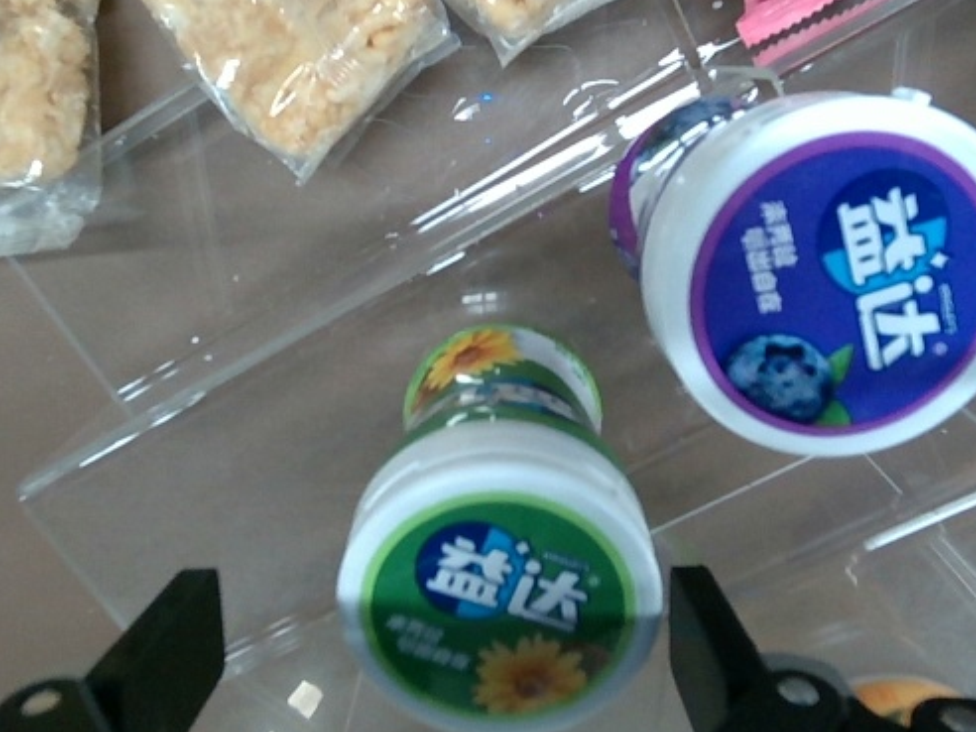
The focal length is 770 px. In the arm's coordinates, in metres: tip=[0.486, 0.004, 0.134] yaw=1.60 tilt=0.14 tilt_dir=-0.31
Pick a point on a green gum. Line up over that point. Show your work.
Green gum: at (500, 574)
Going straight down, the gripper lands at: (452, 575)
Gap right in the image: about 0.012 m
Gap up in the image: about 0.018 m
Image right, in the arm's axes = (cos(yaw), sin(yaw)) = (cos(1.60), sin(1.60)) = (-0.029, 1.000)
Image up, in the arm's axes = (-sin(yaw), cos(yaw)) = (-1.000, -0.029)
Move = gap right * image right + gap up * image up = 0.012 * (-0.029, 1.000) + 0.018 * (-1.000, -0.029) = (-0.018, 0.011) m
Goal = tip + move = (0.486, 0.004) + (-0.018, 0.011) = (0.468, 0.015) m
Length of the move = sqrt((-0.018)^2 + 0.011^2) = 0.021 m
Lined up before the move (within 0.02 m)? 0.021 >= 0.02, so no
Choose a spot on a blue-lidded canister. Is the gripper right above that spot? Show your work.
Blue-lidded canister: at (830, 274)
Going straight down, the gripper lands at: (452, 575)
Gap right in the image: about 0.060 m
Gap up in the image: about 0.067 m
Image right, in the arm's axes = (cos(yaw), sin(yaw)) = (cos(1.60), sin(1.60)) = (-0.029, 1.000)
Image up, in the arm's axes = (-sin(yaw), cos(yaw)) = (-1.000, -0.029)
Move = gap right * image right + gap up * image up = 0.060 * (-0.029, 1.000) + 0.067 * (-1.000, -0.029) = (-0.069, 0.058) m
Goal = tip + move = (0.486, 0.004) + (-0.069, 0.058) = (0.417, 0.062) m
Length of the move = sqrt((-0.069)^2 + 0.058^2) = 0.090 m
Lined up (within 0.02 m)? 0.090 >= 0.02, so no
